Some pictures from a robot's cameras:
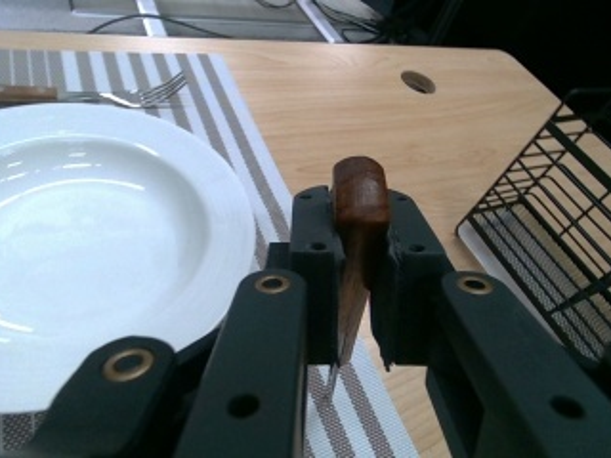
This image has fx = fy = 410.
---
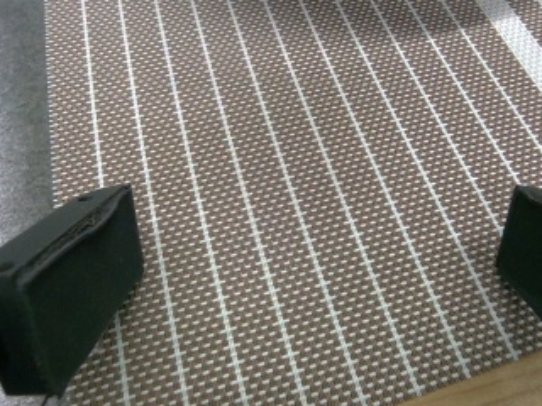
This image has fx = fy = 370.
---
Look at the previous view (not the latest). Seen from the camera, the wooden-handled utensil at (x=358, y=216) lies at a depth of 4 inches.
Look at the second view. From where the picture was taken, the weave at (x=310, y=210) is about 4 inches away.
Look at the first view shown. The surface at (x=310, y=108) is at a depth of 17 inches.
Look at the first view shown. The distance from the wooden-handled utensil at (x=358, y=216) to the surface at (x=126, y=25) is 70 inches.
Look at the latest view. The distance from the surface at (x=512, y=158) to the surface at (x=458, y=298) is 2 inches.
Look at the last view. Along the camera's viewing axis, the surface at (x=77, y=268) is 3 inches out.
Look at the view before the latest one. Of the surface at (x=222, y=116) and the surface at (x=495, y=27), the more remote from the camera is the surface at (x=495, y=27).
